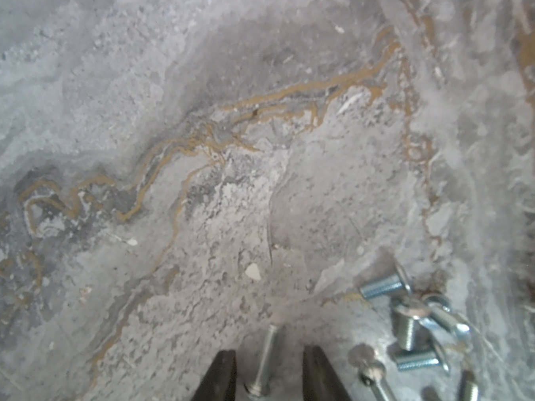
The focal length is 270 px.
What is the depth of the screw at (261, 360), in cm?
9.1
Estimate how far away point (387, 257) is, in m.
0.09
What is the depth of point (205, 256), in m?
0.09
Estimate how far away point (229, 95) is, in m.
0.09
